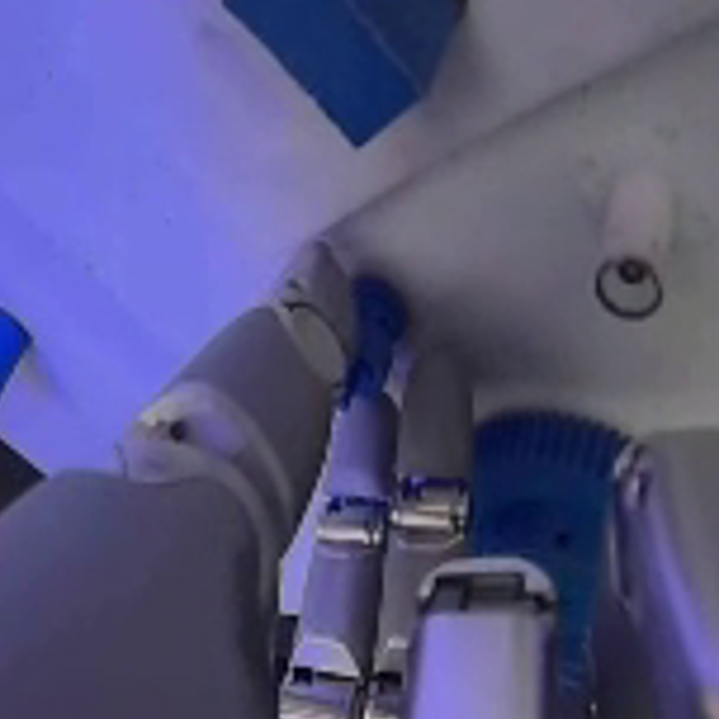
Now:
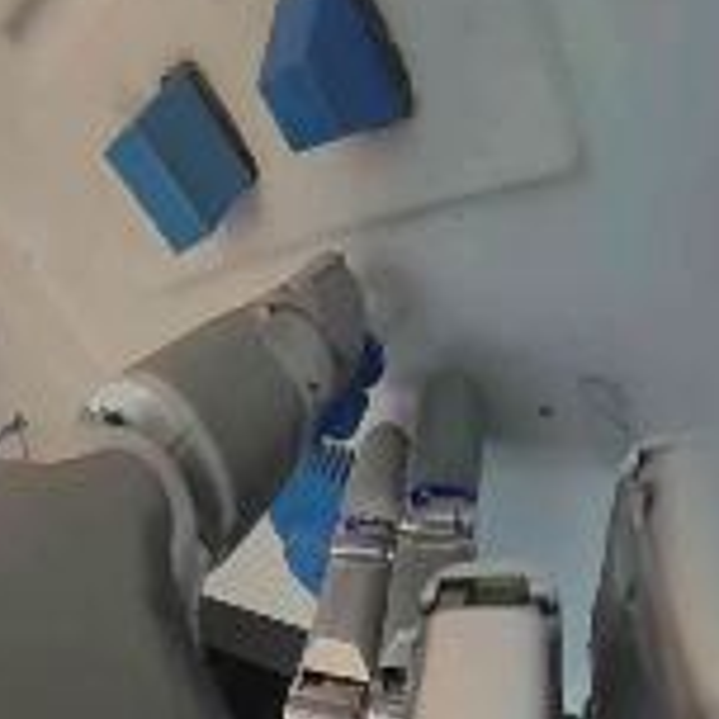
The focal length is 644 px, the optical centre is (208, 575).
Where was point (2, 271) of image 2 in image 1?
[66, 292]
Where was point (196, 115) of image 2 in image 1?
out of view
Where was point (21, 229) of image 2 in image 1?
[85, 224]
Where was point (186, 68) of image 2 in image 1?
out of view
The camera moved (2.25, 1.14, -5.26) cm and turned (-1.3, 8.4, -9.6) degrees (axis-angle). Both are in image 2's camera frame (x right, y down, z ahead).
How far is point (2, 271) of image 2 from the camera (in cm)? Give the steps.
In image 1: (66, 292)
Lens distortion: too large to triangulate
Depth by eye ≈ 23.2 cm
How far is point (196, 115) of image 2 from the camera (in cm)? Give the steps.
In image 1: out of view, so can't triangulate
Depth by eye ≈ 11.1 cm
